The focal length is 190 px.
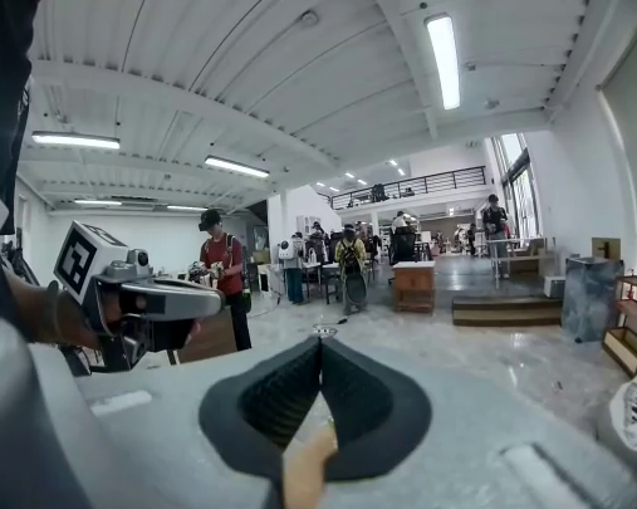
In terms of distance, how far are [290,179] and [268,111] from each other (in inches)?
90.47

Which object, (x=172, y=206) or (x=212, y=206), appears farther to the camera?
(x=212, y=206)

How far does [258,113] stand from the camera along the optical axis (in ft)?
6.472

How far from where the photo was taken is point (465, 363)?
1.386 metres

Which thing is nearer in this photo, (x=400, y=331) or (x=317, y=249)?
(x=400, y=331)

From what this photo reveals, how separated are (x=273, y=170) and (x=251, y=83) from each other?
2.362 metres

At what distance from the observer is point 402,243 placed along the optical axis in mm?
3651

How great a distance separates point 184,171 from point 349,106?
318.0 cm

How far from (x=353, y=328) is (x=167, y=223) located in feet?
18.174

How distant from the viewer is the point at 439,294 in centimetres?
280.0

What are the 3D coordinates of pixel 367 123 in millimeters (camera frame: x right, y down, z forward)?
(708, -1855, 2317)

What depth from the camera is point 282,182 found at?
4442 mm

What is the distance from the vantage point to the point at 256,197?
4875 millimetres

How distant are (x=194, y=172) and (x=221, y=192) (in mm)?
1641

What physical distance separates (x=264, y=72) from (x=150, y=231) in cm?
525.9

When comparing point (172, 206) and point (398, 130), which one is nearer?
point (398, 130)

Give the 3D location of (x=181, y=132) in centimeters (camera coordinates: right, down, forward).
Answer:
(-193.9, -169.6, 201.7)

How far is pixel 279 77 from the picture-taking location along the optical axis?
1.423 m

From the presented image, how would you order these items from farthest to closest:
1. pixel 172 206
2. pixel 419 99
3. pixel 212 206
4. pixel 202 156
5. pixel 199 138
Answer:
pixel 212 206 → pixel 172 206 → pixel 202 156 → pixel 199 138 → pixel 419 99

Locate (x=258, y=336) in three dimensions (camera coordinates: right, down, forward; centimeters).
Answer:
(-83.6, 114.9, 249.1)

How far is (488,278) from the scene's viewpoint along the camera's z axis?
2927mm

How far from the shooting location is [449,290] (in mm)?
2700

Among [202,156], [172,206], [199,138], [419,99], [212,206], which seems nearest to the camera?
[419,99]
